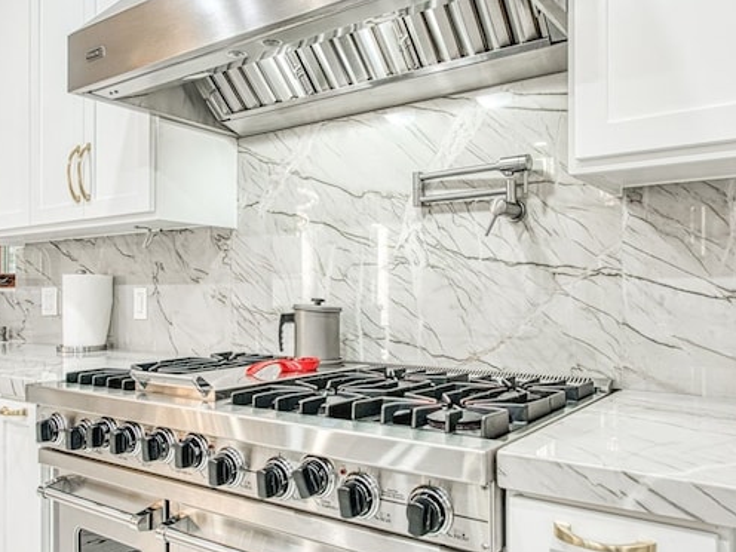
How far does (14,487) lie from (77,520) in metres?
0.35

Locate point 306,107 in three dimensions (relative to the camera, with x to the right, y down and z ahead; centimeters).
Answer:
(-19, -52, 195)

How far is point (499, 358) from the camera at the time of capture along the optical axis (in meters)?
1.67

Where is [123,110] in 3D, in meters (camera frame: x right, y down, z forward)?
(-0.82, -0.56, 2.13)

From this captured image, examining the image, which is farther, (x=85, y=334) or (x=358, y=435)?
(x=85, y=334)

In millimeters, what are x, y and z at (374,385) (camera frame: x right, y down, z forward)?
(15, 244, 1398)

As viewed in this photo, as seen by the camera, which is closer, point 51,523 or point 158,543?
point 158,543

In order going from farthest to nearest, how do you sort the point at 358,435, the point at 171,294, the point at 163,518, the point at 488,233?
the point at 171,294
the point at 488,233
the point at 163,518
the point at 358,435

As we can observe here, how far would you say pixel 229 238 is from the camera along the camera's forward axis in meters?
2.27

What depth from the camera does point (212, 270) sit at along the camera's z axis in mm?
2303

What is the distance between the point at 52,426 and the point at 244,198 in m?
0.99

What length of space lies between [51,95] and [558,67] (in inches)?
72.1

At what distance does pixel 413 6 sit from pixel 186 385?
3.11 feet

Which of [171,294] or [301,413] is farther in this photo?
[171,294]

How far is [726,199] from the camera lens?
1396 mm

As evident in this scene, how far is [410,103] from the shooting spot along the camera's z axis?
185 centimetres

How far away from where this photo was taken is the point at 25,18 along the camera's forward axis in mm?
2450

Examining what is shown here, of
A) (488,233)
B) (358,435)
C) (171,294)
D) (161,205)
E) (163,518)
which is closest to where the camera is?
(358,435)

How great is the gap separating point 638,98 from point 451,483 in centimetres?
79

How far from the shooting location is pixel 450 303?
1.76m

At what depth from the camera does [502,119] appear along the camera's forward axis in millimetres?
1689

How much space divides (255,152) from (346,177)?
0.42m

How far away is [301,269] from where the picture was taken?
2068 mm
